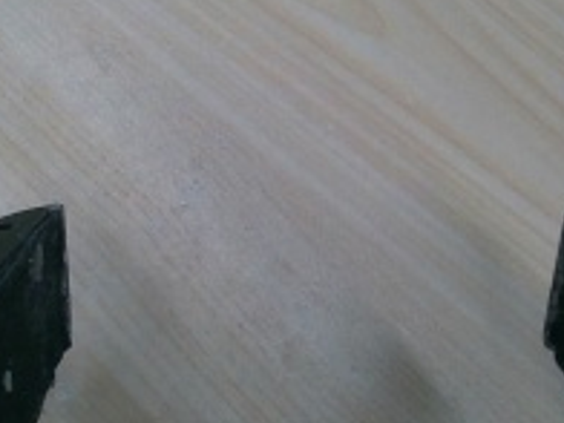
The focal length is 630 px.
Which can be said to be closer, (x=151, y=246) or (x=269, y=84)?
(x=151, y=246)

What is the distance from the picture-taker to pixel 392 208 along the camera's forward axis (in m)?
0.136

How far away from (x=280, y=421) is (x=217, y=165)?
5.2 cm

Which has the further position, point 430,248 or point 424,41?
point 424,41

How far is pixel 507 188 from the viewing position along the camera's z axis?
144mm

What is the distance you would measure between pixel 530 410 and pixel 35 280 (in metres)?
0.096

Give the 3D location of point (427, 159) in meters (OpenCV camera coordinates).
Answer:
(0.032, -0.012, 0.142)

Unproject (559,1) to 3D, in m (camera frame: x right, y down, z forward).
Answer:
(0.075, -0.057, 0.172)

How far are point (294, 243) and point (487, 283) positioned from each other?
0.136ft

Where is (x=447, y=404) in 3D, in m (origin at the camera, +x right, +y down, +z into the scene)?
(0.031, 0.036, 0.121)

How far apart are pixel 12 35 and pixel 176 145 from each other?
45 millimetres

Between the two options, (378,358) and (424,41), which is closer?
(378,358)

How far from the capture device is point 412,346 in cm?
12.4

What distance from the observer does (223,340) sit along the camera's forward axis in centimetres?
11.7

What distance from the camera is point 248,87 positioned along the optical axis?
140mm

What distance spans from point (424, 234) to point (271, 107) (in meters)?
0.043

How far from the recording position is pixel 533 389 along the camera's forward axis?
126 millimetres

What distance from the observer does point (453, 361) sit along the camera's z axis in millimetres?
125

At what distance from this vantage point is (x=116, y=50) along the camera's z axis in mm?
137

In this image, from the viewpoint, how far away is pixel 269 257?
0.411 ft

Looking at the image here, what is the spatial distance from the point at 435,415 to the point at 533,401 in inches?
0.81
